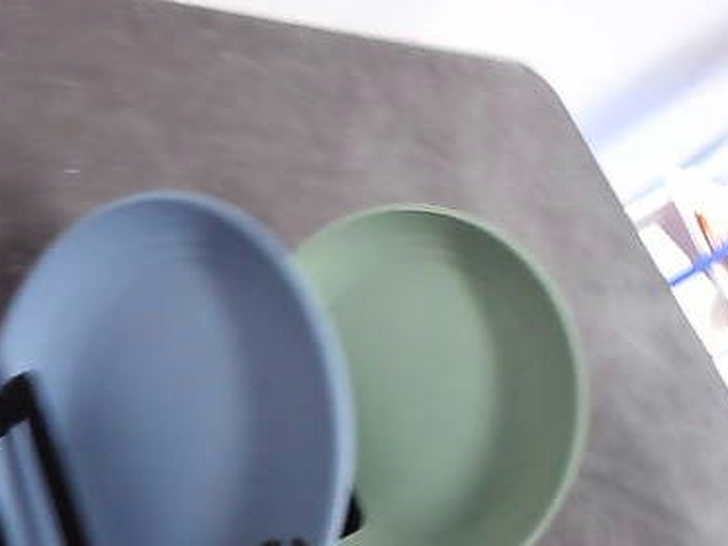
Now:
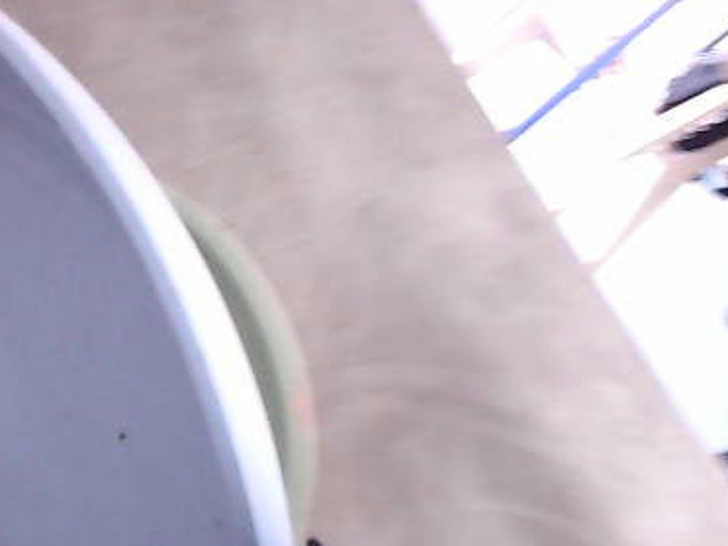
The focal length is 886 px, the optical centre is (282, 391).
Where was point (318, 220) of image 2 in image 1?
hidden
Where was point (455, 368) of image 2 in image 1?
[620, 461]
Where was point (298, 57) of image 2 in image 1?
[499, 191]
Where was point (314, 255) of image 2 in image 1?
hidden
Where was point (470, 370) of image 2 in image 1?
[633, 466]
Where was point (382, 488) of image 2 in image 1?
[558, 545]
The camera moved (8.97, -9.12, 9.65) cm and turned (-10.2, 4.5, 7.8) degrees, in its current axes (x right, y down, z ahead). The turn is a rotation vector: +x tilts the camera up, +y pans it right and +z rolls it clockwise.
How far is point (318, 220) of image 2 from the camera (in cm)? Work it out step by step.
Same point in image 1: hidden, so can't triangulate
Estimated depth ≈ 63.4 cm
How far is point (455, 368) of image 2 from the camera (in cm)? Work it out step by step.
Same point in image 1: (620, 461)
Lens distortion: small
Corrected for the turn = (620, 461) rotated by (10.2, -4.5, -7.8) degrees = (540, 262)
Parallax in y = 262 - 368 = -106 px
Pixels from centre = 262 - 391 = -129 px
Depth = (focal length * move down - pixels from centre * move ahead) / parallax = (886 * (-9.12) - (-129) * 9.65) / (-106) = (-8080.32 - (-1244.85)) / (-106) = -6835.47 / (-106) = 64.5 cm
